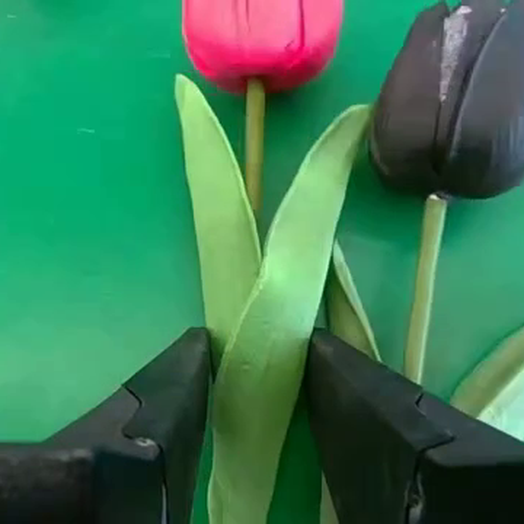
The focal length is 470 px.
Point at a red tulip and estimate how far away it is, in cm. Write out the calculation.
Position in the image: (262, 35)
Edges: (187, 46), (334, 46)
Apparent size = 334 − 187 = 147 px
Physical size ≈ 3.5 cm
Depth = focal length × physical size / apparent size = 470 × 3.5 / 147 = 11.2 cm
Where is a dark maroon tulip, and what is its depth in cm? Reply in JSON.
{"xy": [469, 95], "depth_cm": 9.1}
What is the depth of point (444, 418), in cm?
6.3
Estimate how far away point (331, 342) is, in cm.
9.2
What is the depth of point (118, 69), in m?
0.138
